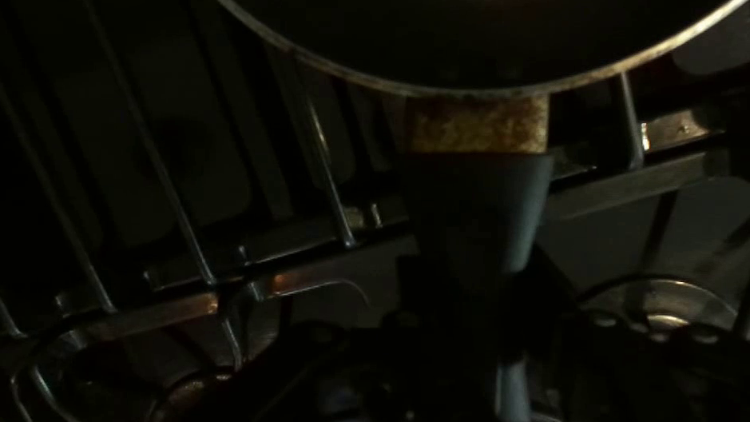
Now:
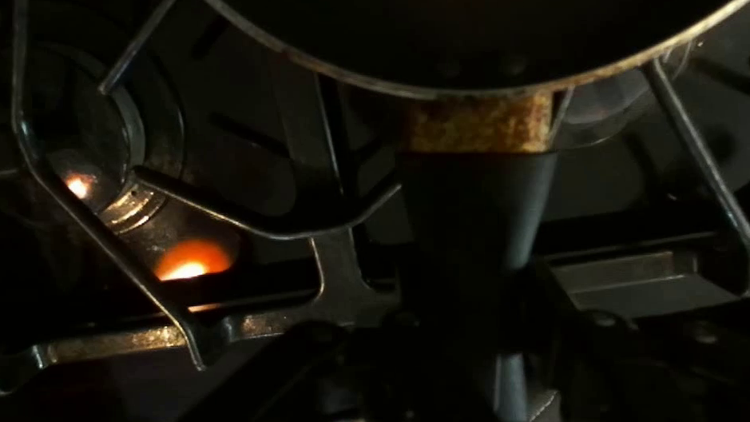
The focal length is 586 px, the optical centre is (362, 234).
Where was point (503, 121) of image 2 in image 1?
moved
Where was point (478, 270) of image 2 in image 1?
moved
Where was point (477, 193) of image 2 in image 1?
moved
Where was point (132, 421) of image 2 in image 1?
out of view
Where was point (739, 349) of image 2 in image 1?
on the gripper
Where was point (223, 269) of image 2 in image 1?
out of view
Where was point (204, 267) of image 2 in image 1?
out of view
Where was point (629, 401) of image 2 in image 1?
on the gripper
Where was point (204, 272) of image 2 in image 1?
out of view
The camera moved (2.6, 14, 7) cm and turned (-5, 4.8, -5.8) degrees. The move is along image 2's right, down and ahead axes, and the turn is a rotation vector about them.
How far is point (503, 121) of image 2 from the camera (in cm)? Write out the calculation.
In image 1: it moved, so can't triangulate
Estimated depth: about 15.5 cm
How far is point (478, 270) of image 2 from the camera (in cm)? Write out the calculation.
In image 1: it moved, so can't triangulate
Estimated depth: about 15.6 cm
